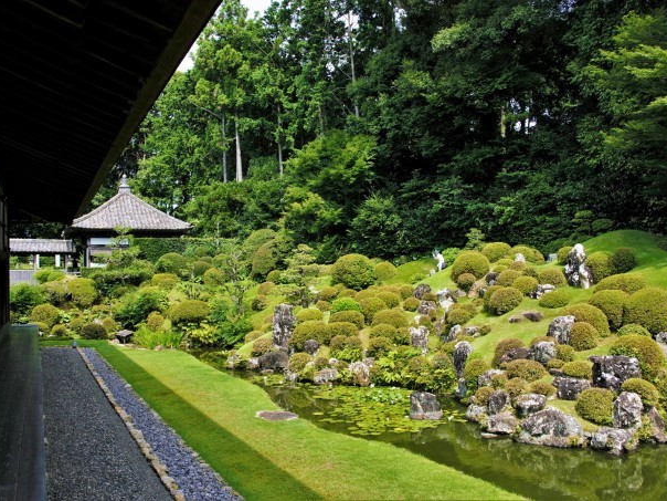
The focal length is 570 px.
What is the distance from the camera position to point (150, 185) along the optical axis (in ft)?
148

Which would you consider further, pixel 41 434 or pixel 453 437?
pixel 453 437

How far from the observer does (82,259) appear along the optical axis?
38.2 metres

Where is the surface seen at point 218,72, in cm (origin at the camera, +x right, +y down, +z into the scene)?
(-833, -1284, 4138)

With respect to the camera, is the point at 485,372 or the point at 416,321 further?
the point at 416,321

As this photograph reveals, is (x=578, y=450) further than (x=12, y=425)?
Yes

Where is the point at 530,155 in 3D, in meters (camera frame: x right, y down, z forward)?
(8.46, -4.07, 24.28)

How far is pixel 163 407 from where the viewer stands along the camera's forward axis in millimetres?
10994

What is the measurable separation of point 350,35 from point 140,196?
69.2 feet

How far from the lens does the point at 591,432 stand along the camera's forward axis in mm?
9805

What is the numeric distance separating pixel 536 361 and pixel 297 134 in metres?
30.7

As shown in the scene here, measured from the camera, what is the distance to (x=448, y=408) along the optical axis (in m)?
12.1

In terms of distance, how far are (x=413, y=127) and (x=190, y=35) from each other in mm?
25427

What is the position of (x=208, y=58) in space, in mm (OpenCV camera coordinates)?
(-8819, -13532, 40355)

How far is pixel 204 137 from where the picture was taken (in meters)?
43.9

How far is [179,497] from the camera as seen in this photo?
622 centimetres

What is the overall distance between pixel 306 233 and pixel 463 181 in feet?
30.1

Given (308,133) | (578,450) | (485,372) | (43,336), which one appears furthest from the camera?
(308,133)

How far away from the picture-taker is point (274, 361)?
54.1 ft

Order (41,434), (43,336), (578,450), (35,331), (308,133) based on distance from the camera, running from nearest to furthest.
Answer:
(41,434), (578,450), (35,331), (43,336), (308,133)

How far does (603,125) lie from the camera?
2050 centimetres

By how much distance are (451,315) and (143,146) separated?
37883 millimetres

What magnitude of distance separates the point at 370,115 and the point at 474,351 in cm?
1855
